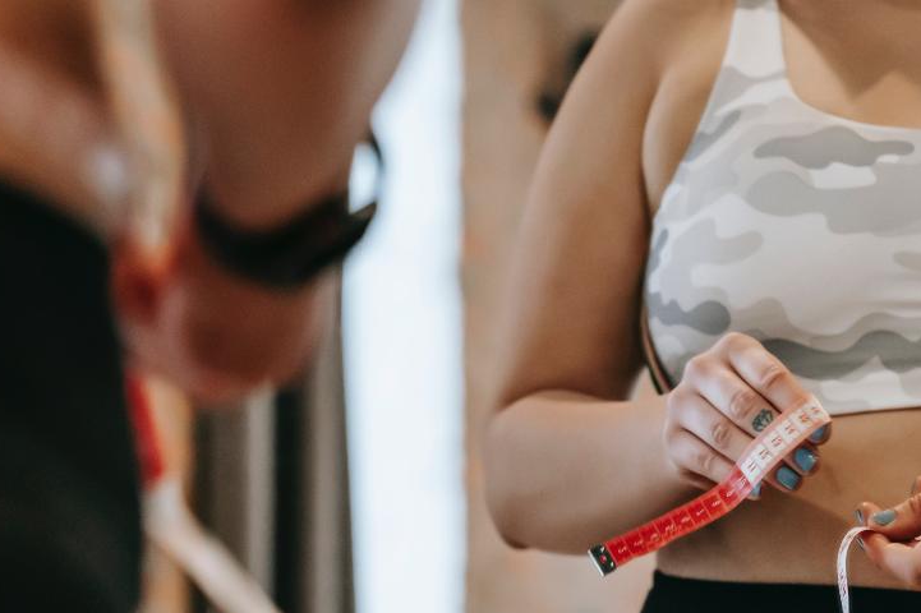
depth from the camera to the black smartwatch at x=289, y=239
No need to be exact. 85 centimetres.
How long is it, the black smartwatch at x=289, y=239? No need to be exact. Around 6 centimetres, longest side.
